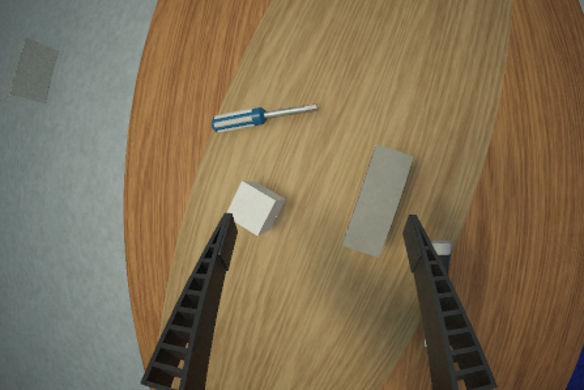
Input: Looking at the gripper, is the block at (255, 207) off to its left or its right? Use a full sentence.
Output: The block at (255, 207) lies to the gripper's left.
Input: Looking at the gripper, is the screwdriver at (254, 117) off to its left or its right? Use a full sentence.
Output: The screwdriver at (254, 117) lies to the gripper's left.
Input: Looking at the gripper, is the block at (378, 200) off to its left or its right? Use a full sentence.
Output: The block at (378, 200) lies to the gripper's right.
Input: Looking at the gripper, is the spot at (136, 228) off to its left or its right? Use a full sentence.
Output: The spot at (136, 228) lies to the gripper's left.
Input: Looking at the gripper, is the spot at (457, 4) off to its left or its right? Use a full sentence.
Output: The spot at (457, 4) lies to the gripper's right.
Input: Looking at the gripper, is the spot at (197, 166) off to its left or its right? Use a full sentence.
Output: The spot at (197, 166) lies to the gripper's left.
